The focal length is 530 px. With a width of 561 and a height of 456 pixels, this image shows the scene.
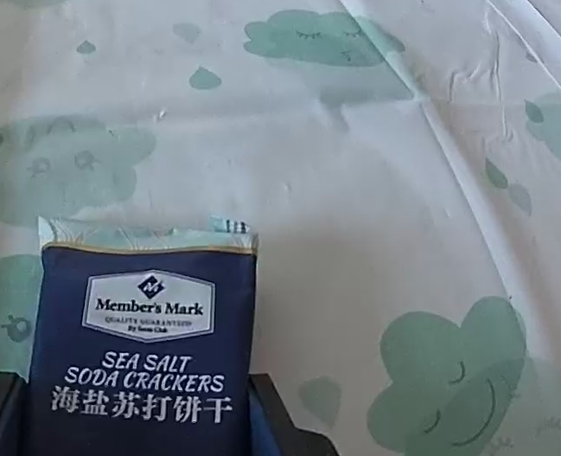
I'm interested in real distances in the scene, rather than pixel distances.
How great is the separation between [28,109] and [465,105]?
0.176 metres

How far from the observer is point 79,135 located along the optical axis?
0.166 metres

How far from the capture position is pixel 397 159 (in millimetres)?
189

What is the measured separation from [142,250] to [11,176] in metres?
0.063

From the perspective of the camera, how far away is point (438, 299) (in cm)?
16.0

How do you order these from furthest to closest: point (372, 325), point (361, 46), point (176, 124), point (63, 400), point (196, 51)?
point (361, 46) > point (196, 51) > point (176, 124) > point (372, 325) > point (63, 400)

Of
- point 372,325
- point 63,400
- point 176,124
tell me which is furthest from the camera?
point 176,124

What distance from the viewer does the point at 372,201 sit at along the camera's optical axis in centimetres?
17.5

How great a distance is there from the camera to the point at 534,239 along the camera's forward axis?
18.4 cm

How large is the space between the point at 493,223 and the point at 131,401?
0.139 meters

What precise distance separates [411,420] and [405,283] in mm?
42

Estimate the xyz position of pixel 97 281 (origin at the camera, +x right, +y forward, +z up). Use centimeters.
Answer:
(-4.1, 11.6, -1.2)

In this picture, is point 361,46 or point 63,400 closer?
point 63,400

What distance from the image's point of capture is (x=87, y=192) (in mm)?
154

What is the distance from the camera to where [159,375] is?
0.109 metres

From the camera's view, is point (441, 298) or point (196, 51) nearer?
point (441, 298)

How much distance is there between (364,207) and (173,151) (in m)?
0.065

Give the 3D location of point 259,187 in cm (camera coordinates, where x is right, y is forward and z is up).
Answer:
(-0.6, 16.8, 1.3)

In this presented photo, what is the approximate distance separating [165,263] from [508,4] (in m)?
0.283

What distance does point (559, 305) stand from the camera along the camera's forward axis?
0.171 m

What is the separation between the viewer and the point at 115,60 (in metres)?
0.190

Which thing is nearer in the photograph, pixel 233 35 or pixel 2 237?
pixel 2 237

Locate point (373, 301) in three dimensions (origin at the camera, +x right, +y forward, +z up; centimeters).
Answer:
(2.8, 15.4, -2.1)
